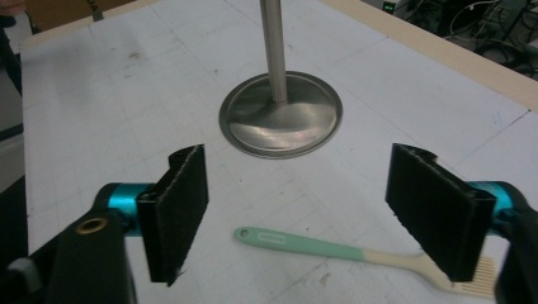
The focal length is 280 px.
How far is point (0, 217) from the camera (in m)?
0.42
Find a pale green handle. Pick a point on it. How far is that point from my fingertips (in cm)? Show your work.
Where the fingertips would meet: at (291, 167), depth: about 11.2 cm
Pale green handle: at (262, 237), depth: about 23.3 cm
Forward = object depth - fingertip depth = 23.3 - 11.2 = 12.1 cm
Right of the fingertips: about -1.5 cm
Down from the fingertips: about 6.6 cm
Distance = sqrt(forward^2 + right^2 + down^2) = sqrt(12.1^2 + (-1.5)^2 + 6.6^2) = 13.9 cm
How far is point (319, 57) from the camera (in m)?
0.39
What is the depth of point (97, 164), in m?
0.31
